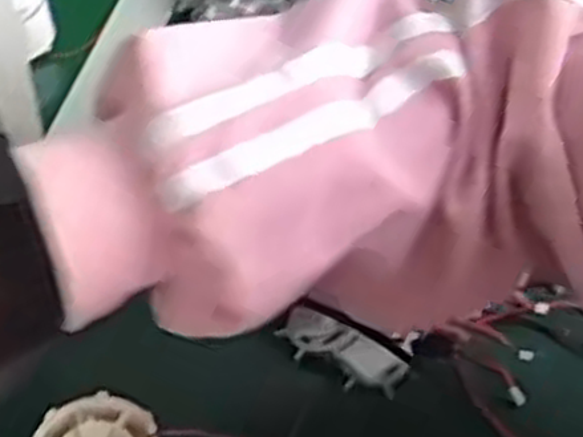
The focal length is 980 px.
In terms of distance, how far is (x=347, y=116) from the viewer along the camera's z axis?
0.315m

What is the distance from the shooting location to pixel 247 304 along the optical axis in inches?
11.86

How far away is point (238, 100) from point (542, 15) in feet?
0.320

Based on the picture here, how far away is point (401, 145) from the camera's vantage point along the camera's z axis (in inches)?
12.37

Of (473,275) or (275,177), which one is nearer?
(275,177)

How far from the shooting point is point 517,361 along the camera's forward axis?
45.6 cm

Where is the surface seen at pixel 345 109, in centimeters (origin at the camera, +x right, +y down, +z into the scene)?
(1.7, -3.5, 31.7)

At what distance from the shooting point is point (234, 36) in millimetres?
326

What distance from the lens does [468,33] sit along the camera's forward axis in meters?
0.320

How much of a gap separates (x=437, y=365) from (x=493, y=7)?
0.203 m

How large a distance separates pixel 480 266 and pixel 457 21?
3.37 inches

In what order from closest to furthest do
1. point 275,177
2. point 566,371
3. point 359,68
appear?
point 275,177, point 359,68, point 566,371

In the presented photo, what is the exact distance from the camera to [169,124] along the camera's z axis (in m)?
0.293

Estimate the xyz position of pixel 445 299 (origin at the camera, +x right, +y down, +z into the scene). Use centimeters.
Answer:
(5.5, 2.9, 36.4)

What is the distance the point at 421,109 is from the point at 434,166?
0.062 feet

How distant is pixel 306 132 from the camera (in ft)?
0.984

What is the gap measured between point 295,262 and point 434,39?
0.087 m

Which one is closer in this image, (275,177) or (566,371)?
(275,177)

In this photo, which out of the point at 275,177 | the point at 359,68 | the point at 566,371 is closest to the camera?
the point at 275,177

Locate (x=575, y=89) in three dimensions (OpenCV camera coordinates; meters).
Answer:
(0.083, -0.038, 0.297)

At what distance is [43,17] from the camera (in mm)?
628
